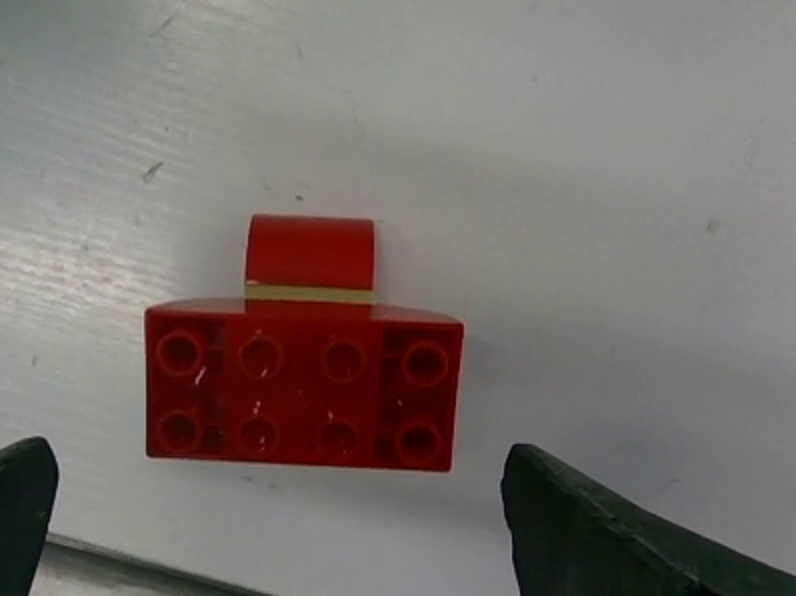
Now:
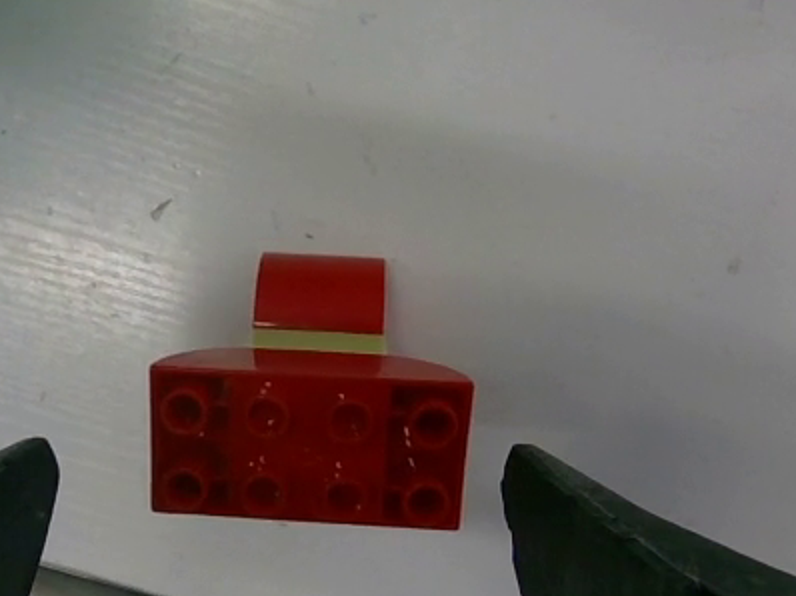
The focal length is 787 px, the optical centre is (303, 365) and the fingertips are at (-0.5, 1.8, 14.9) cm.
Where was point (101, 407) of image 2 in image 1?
[93, 371]
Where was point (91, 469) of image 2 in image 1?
[84, 433]
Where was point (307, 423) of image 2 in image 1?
[300, 364]
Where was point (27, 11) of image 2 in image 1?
out of view
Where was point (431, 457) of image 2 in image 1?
[422, 396]
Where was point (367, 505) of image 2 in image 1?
[359, 446]
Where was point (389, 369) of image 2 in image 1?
[379, 313]
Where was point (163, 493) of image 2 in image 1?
[157, 435]
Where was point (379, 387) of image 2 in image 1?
[370, 328]
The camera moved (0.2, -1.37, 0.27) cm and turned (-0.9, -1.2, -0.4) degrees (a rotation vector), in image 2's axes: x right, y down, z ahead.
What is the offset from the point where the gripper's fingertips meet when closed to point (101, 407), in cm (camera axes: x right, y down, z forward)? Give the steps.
Match in image 1: (93, 371)
Lens distortion: small
Corrected for the turn = (93, 371) rotated by (0.9, 1.2, 0.4) degrees = (111, 357)
Parallax in y = 357 - 407 = -50 px
Pixels from centre = 357 - 365 = -8 px
Depth = (focal length * move down - pixels from centre * move ahead) / parallax = (787 * (-1.37) - (-8) * 0.27) / (-50) = (-1078.19 - (-2.16)) / (-50) = -1076.03 / (-50) = 21.5 cm
Right of the camera = (x - centre x) * depth / focal length = (101 - 303) * 21.5 / 787 = -5.5 cm
Down from the camera = (y - centre y) * depth / focal length = (407 - 365) * 21.5 / 787 = 1.1 cm
From the fingertips = (right, down, depth) - fingertips = (-5.5, 1.1, 21.5) - (-0.5, 1.8, 14.9) = (-5.0, -0.7, 6.6) cm
Between the fingers? no
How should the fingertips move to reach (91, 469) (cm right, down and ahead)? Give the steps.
Match in image 1: (84, 433)
Lens distortion: small
Corrected for the turn = (84, 433) rotated by (0.9, 1.2, 0.4) degrees = (101, 419)
Parallax in y = 419 - 469 = -50 px
Pixels from centre = 419 - 365 = 54 px
Depth = (focal length * move down - pixels from centre * move ahead) / parallax = (787 * (-1.37) - 54 * 0.27) / (-50) = (-1078.19 - 14.58) / (-50) = -1092.77 / (-50) = 21.9 cm
Right of the camera = (x - centre x) * depth / focal length = (91 - 303) * 21.9 / 787 = -5.9 cm
Down from the camera = (y - centre y) * depth / focal length = (469 - 365) * 21.9 / 787 = 2.9 cm
From the fingertips = (right, down, depth) - fingertips = (-5.9, 2.9, 21.9) - (-0.5, 1.8, 14.9) = (-5.4, 1.1, 7.0) cm
Between the fingers? no
